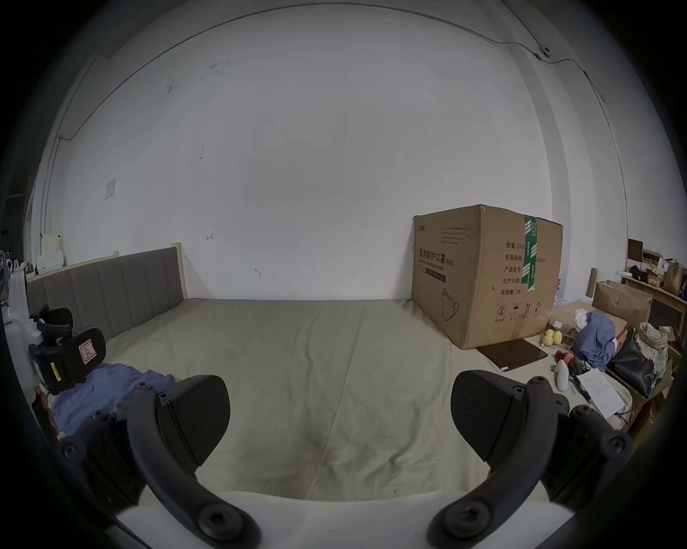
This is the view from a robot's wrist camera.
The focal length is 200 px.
Question: Tell me the distance from the camera to the surface at column 281, row 198. I need it in mm.
Answer: 1073mm

Question: i need the depth for the surface at column 322, row 222
I need it in mm.
Answer: 1111mm

Question: What's the range from the camera to the surface at column 222, row 154? I need it in mm.
Answer: 989mm

Question: quick q: the surface at column 218, row 146 under 440mm from the cam? Return a boolean.
Answer: false

